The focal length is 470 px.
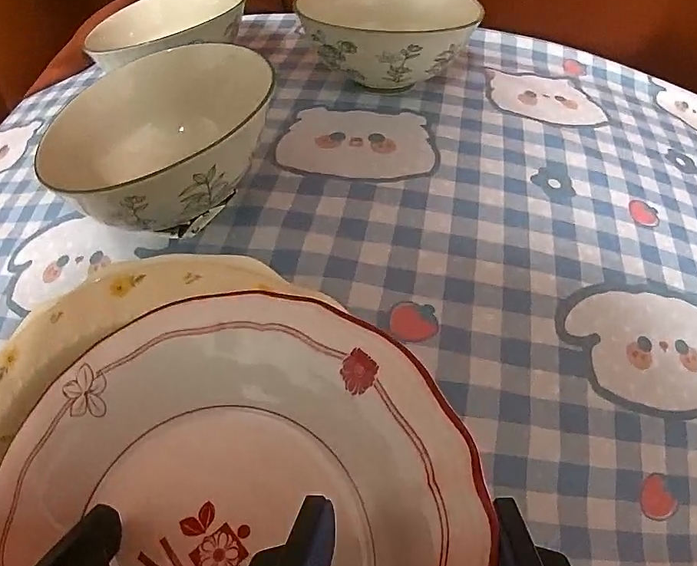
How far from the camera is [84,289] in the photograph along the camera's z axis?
187mm

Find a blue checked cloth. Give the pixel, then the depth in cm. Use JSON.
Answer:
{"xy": [641, 294], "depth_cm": 23.1}

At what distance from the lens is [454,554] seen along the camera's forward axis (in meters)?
0.095

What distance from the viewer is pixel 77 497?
0.451 feet

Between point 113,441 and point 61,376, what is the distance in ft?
0.104

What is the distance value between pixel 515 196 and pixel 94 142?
0.819ft

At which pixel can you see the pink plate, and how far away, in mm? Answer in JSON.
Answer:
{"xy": [256, 419], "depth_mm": 149}

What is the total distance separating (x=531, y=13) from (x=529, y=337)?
35.2 cm

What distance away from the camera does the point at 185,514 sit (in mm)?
137

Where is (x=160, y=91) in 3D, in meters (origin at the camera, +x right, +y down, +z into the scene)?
(-0.112, -0.119, 0.253)

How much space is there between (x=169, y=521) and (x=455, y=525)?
9.7 cm

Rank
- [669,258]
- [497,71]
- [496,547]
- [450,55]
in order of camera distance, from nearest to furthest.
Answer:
1. [496,547]
2. [669,258]
3. [450,55]
4. [497,71]

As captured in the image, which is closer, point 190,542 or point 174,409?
point 190,542

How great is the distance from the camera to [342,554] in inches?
4.66

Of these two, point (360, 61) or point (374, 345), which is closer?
point (374, 345)

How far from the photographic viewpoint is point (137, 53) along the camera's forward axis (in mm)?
272

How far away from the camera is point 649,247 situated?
0.253 m

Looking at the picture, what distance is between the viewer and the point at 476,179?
0.280 meters

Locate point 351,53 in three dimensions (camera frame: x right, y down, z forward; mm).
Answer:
(-2, -148, 277)
